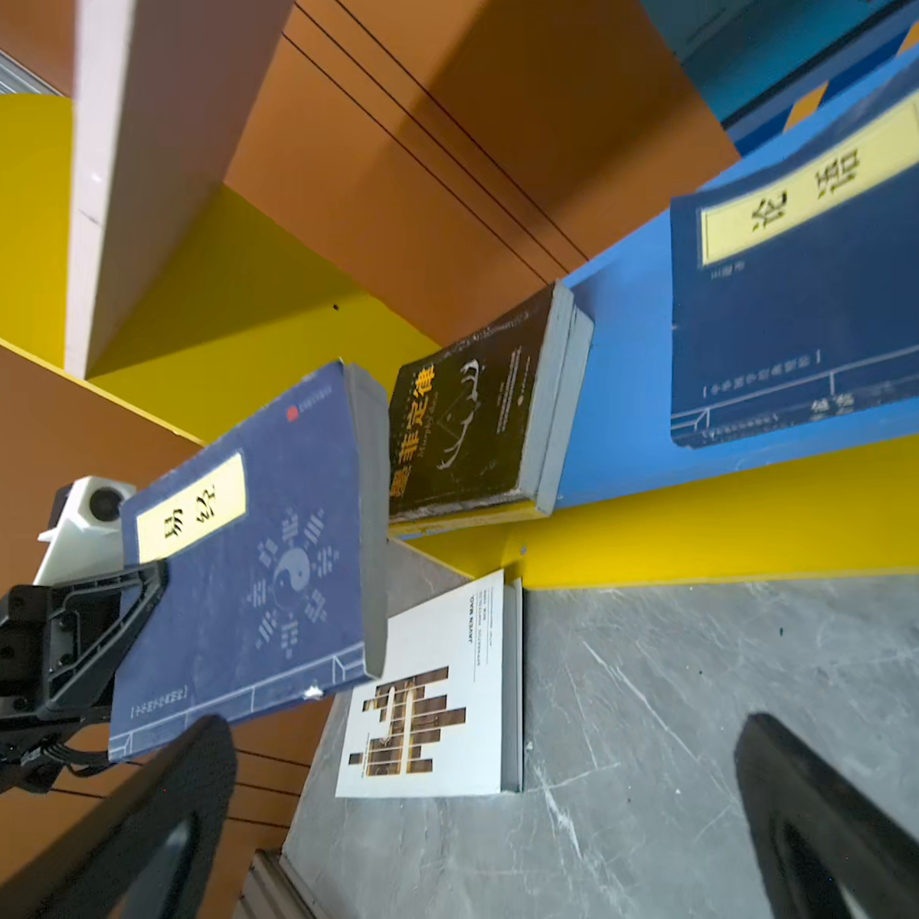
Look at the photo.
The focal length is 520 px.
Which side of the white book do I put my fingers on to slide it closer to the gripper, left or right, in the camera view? Left.
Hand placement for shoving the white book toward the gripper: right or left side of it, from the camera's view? Left.
